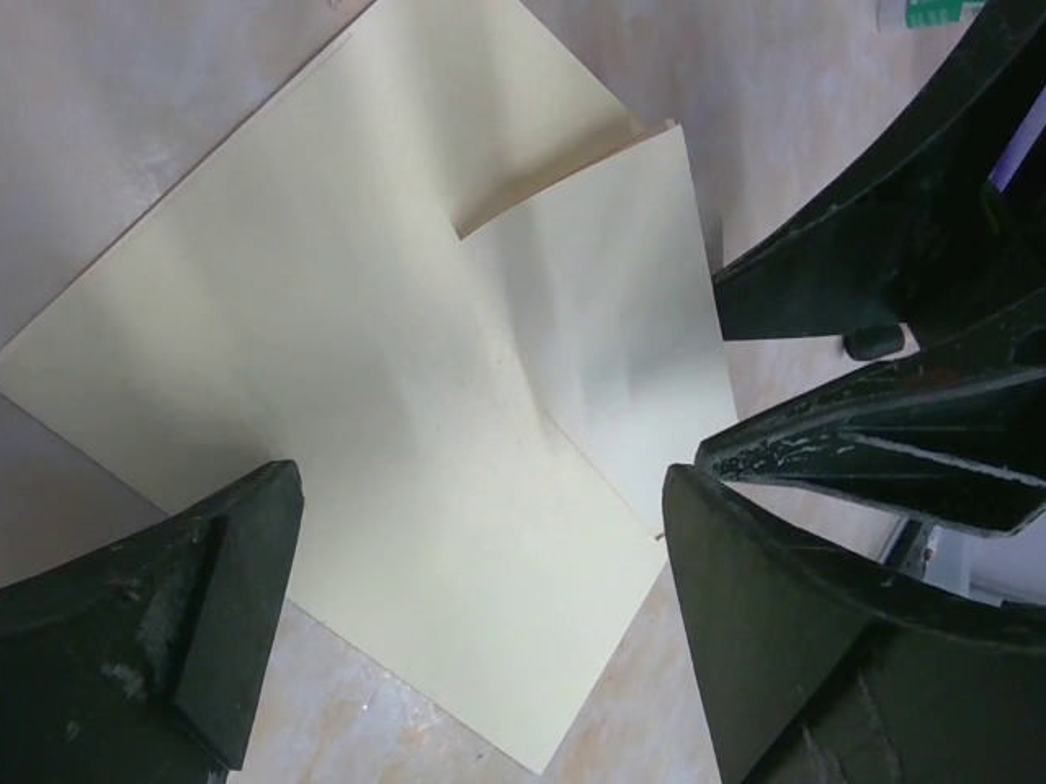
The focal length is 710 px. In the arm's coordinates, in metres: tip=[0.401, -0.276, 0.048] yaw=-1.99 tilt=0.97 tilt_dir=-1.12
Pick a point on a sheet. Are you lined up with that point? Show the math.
Sheet: pixel (281, 327)
Going straight down, the gripper lands at: (384, 454)
Error right in the image ≈ -0.026 m
Error up in the image ≈ 0.032 m
Image right, in the arm's axes = (cos(yaw), sin(yaw)) = (cos(-1.99), sin(-1.99)) = (-0.407, -0.913)
Image up, in the arm's axes = (-sin(yaw), cos(yaw)) = (0.913, -0.407)
Move = error right × image right + error up × image up = -0.026 × (-0.407, -0.913) + 0.032 × (0.913, -0.407) = (0.040, 0.011) m
New position = tip + move = (0.401, -0.276) + (0.040, 0.011) = (0.441, -0.265) m
Distance to move = √(0.040² + 0.011²) = 0.041 m
Lined up (within 0.02 m)? 0.041 ≥ 0.02, so no
